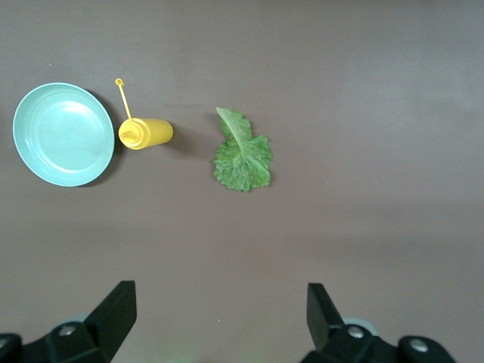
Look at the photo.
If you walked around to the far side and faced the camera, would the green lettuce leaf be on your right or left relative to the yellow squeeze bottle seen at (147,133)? left
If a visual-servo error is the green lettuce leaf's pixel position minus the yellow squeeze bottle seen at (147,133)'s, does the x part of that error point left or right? right
